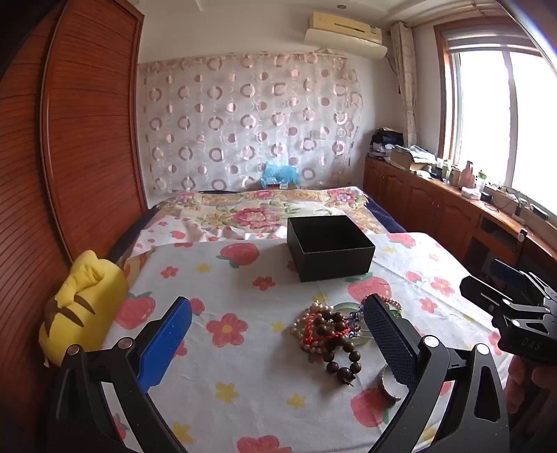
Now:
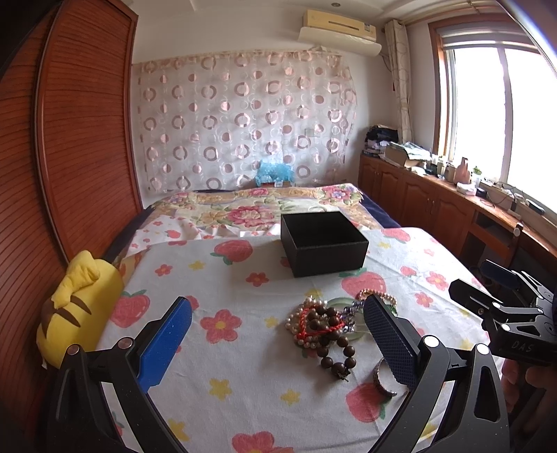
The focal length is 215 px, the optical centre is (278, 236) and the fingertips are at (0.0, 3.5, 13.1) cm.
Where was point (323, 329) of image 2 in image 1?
[329, 334]
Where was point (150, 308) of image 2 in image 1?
[155, 310]
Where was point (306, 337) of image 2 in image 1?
[313, 342]
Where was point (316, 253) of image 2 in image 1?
[323, 257]
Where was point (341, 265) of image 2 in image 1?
[348, 270]
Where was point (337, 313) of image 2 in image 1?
[343, 318]
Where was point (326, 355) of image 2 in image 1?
[332, 360]
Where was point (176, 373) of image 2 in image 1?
[182, 376]
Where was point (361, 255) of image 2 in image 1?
[368, 260]
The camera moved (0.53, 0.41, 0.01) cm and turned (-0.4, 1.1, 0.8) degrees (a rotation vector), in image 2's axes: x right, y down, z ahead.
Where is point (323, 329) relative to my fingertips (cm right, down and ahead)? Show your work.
Same point in image 1: (329, 334)
Lens distortion: small
Corrected for the turn = (329, 334) rotated by (0.4, -1.1, -0.8) degrees = (326, 331)
Shift in x = 326 − 323 = 3 px, too small to triangulate
Depth by eye ≈ 22.3 cm
Right of the camera ≈ 5.1 cm
Down from the camera ≈ 10.4 cm
From the fingertips = (right, down, depth) − fingertips = (5.1, 10.4, 22.3) − (0.0, 3.5, 13.1) = (5.1, 6.9, 9.2) cm
If I closed now, would that point be between the fingertips? no
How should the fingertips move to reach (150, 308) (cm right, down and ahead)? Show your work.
Same point in image 1: (155, 310)
Lens distortion: too large to triangulate
Depth by eye ≈ 27.1 cm
Right of the camera ≈ -19.4 cm
Down from the camera ≈ 10.8 cm
From the fingertips = (right, down, depth) − fingertips = (-19.4, 10.8, 27.1) − (0.0, 3.5, 13.1) = (-19.4, 7.3, 14.0) cm
If I closed now, would that point be between the fingertips? no
